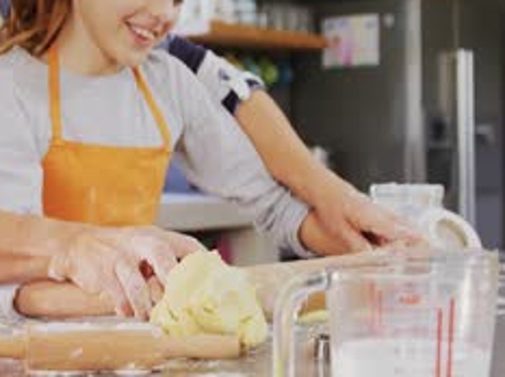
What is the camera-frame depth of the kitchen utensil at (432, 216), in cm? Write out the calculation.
Edge pixels: (394, 182), (480, 249)
True span across the view ~ 12.8 cm
Apparent span = sqrt((480 - 394)**2 + (249 - 182)**2) = 109 px
Focal length ~ 1140 px
Distance from the camera = focal length * true span / apparent span = 1140 * 12.8 / 109 = 133.9 cm
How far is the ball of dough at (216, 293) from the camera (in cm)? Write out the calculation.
Edge pixels: (149, 320), (267, 320)
True span across the view ~ 9.4 cm
Apparent span = 267 - 149 = 118 px
Distance from the camera = focal length * true span / apparent span = 1140 * 9.4 / 118 = 90.8 cm
